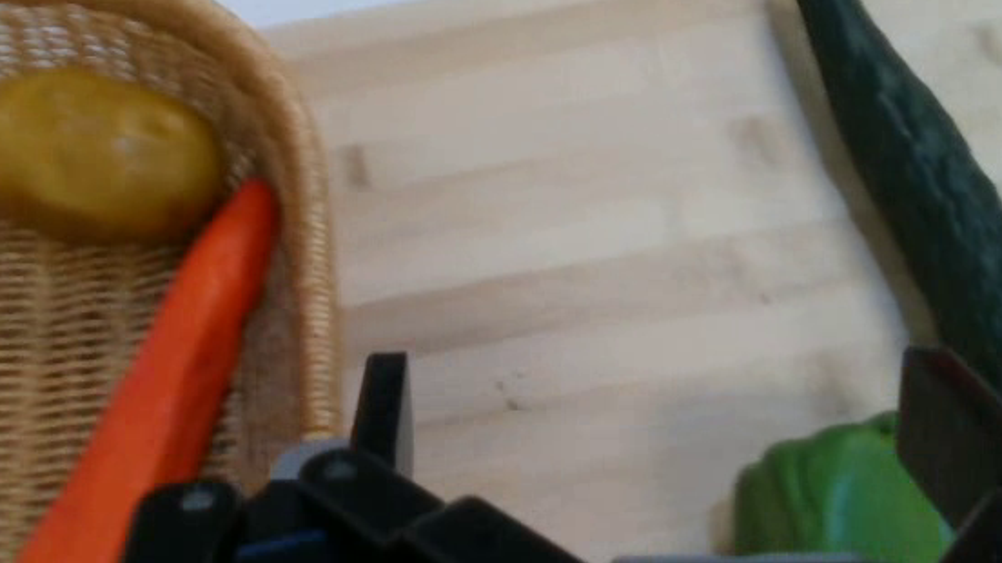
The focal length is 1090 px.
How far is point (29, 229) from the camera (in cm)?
42.0
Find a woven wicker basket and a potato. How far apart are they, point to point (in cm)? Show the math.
Woven wicker basket: pixel (2, 333), depth ≈ 40.0 cm
Potato: pixel (88, 157), depth ≈ 36.9 cm
Offset across the image ≈ 7.5 cm
Depth offset = 40.0 - 36.9 = 3.1 cm
Distance = √(offset across the image² + depth offset²) = √(7.5² + 3.1²) = 8.1 cm
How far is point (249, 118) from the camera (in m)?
0.39
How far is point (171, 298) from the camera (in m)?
0.36
